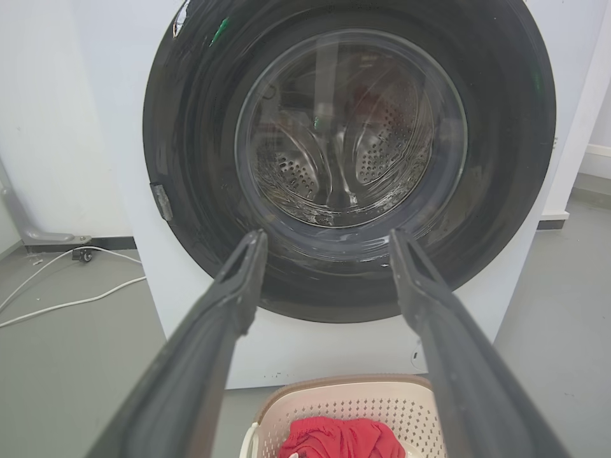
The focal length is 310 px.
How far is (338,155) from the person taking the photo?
461 mm

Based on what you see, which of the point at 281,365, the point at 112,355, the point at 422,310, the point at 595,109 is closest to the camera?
the point at 422,310

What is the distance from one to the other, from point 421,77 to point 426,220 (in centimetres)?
20.1

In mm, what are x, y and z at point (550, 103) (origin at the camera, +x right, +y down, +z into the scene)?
(280, -145, 327)

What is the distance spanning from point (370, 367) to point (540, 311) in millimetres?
554

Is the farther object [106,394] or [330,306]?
[106,394]

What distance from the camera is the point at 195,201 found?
0.406m

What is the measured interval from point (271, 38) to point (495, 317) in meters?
0.584

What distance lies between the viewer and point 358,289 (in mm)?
471

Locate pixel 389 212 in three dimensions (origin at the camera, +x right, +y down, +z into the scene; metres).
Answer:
(0.136, -0.026, 0.504)

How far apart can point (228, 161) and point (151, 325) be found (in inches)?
24.46

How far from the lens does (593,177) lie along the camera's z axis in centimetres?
143.3

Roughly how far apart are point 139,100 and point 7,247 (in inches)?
41.64

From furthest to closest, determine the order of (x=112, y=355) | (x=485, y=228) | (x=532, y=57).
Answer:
(x=112, y=355), (x=485, y=228), (x=532, y=57)

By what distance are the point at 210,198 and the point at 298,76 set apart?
0.619 feet

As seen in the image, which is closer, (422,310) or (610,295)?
(422,310)

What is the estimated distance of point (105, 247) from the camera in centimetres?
116.6

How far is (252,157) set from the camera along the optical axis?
432mm

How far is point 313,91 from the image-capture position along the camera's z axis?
1.305 feet

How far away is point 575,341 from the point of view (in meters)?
0.708

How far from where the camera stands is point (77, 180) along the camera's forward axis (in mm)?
1038

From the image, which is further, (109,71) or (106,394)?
(106,394)

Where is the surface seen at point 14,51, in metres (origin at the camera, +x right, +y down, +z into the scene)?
(-0.783, -0.478, 0.849)
